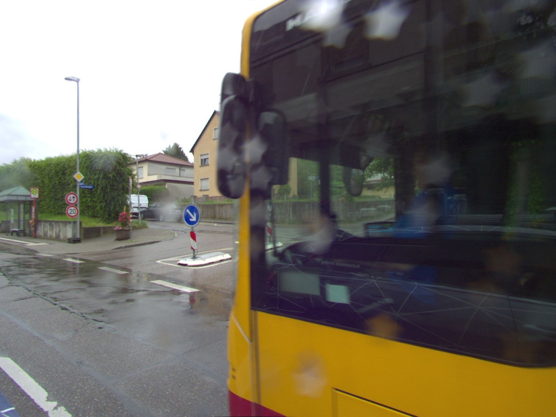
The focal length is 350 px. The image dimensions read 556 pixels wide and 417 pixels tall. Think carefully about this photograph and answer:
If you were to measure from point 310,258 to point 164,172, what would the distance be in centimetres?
4298

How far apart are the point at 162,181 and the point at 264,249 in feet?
113

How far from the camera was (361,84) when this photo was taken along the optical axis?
161 centimetres

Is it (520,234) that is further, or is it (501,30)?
(520,234)

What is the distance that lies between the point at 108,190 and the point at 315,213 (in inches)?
486

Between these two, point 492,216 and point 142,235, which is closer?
point 492,216

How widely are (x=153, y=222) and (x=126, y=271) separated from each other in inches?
371

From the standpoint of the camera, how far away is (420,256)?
9.18 metres

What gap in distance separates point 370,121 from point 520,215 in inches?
198

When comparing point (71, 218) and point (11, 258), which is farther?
point (71, 218)

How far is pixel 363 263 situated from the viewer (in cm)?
900

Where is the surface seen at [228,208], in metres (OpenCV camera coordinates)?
(-3.69, 0.01, 25.41)

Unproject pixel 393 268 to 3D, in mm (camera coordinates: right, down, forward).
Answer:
(2714, 1386, 8437)

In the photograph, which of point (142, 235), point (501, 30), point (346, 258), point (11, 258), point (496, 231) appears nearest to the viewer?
point (501, 30)

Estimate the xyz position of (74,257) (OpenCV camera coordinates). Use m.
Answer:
(-7.12, 1.68, 11.69)

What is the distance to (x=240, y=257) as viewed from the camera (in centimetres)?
1032

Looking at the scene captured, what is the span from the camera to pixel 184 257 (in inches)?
423

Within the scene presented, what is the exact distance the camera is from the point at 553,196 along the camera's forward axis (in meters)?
1.39

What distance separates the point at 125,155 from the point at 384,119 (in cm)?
1764

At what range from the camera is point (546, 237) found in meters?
1.39

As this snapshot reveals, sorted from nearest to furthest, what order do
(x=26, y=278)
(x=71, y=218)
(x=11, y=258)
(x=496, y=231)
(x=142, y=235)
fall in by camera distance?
1. (x=496, y=231)
2. (x=26, y=278)
3. (x=11, y=258)
4. (x=142, y=235)
5. (x=71, y=218)

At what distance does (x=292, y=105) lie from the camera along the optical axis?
1.81 m

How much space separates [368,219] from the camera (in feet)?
77.3
